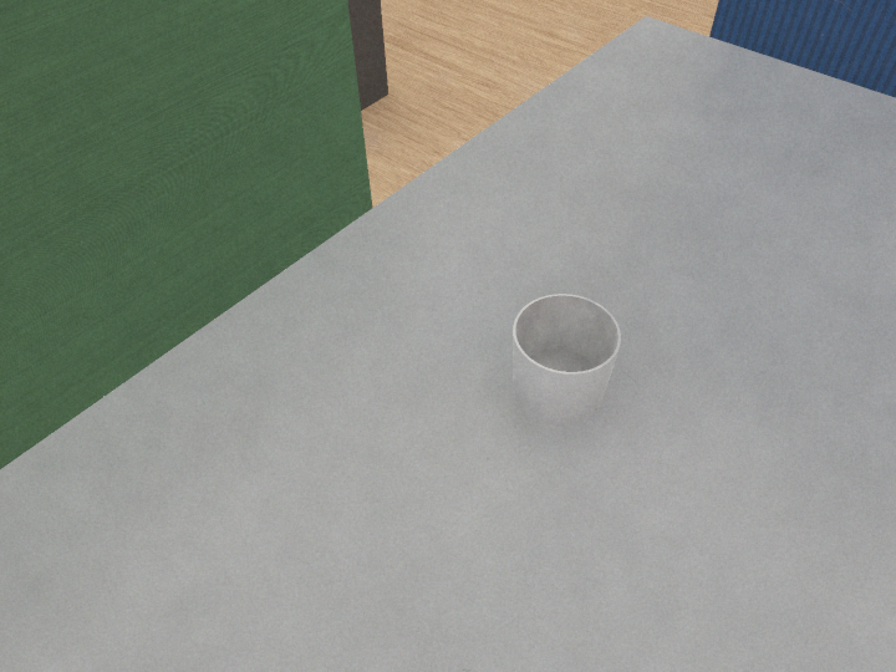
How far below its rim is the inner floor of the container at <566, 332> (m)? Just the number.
0.034
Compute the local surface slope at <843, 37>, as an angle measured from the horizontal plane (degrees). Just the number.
90
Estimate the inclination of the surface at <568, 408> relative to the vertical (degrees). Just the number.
4
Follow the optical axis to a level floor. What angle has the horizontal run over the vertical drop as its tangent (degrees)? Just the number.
41
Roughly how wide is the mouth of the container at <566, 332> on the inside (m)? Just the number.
0.042
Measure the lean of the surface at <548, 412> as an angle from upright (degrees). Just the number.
4
